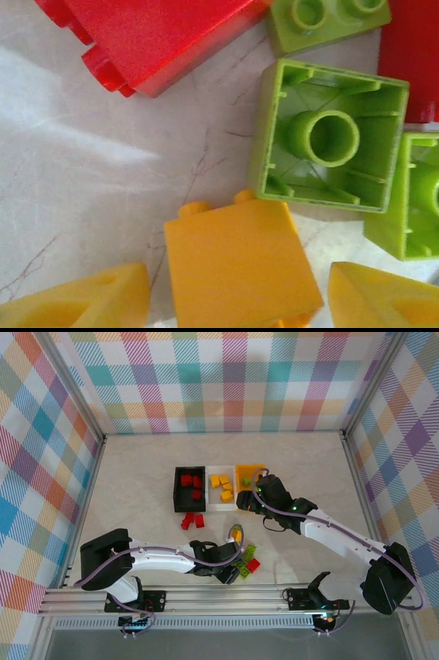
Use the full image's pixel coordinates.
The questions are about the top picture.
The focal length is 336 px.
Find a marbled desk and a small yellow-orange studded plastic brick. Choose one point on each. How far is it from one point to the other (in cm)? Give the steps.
Marbled desk: at (70, 162), depth ≈ 9.2 cm
Small yellow-orange studded plastic brick: at (236, 268), depth ≈ 7.5 cm
Offset across the image ≈ 5.1 cm
Depth offset = 9.2 - 7.5 = 1.7 cm
Straight-line distance = √(offset across the image² + depth offset²) = √(5.1² + 1.7²) = 5.4 cm
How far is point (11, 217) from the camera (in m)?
0.09
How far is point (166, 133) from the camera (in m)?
0.09
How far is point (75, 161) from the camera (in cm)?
9.2
